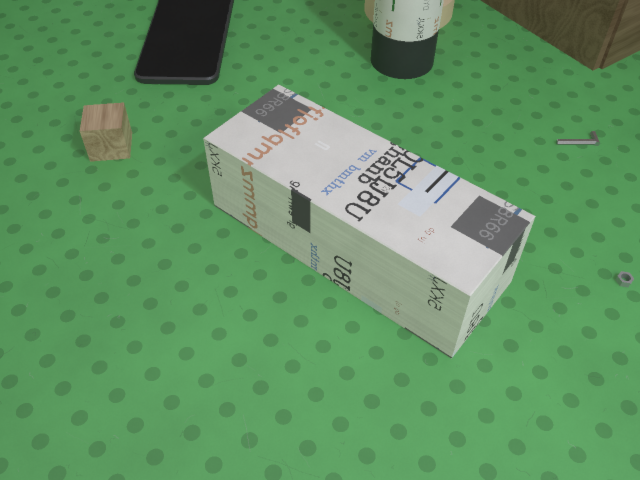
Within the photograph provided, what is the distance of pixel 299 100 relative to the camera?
1.587 feet

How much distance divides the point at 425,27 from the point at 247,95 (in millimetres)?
167

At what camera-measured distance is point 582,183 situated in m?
0.528

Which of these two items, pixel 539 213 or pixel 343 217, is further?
pixel 539 213

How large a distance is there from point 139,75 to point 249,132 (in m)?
0.199

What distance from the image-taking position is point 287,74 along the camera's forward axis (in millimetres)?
620

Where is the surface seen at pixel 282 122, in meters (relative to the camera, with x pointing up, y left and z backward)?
(0.082, 0.026, -0.468)

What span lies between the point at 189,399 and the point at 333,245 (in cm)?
13.1

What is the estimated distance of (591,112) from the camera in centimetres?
58.6

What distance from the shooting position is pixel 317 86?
23.94 inches

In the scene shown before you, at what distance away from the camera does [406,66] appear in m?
0.605

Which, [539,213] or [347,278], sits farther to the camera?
[539,213]

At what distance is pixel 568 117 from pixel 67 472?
478 millimetres

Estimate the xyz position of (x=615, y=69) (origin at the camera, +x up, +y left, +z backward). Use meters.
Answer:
(0.161, -0.279, -0.628)

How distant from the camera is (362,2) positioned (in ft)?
2.306

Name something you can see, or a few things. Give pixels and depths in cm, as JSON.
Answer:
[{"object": "block", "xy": [106, 131], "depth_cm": 52.1}, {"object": "hex key", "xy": [580, 141], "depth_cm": 55.5}]

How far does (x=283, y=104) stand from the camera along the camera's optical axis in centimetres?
48.1
